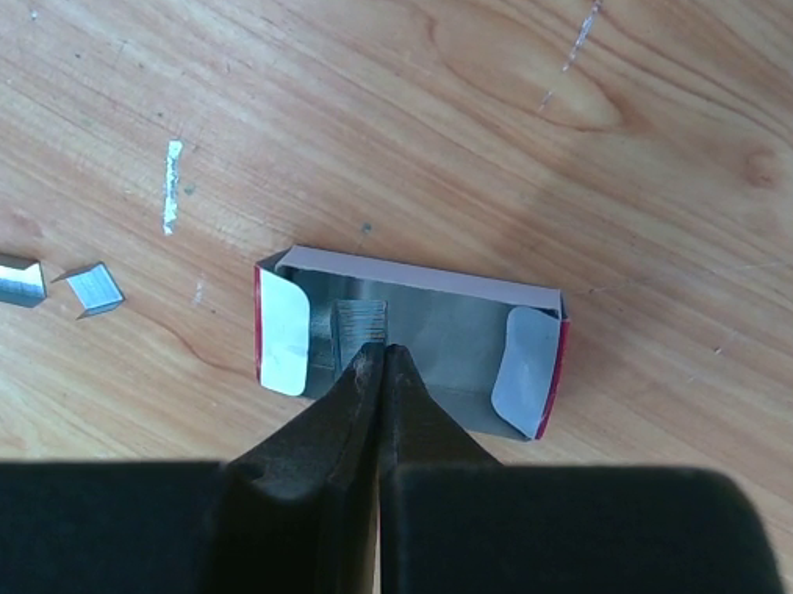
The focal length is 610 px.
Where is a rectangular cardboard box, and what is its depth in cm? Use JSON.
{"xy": [484, 338], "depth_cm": 15.3}
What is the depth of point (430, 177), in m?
0.14
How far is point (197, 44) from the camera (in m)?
0.14
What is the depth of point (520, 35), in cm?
12.3
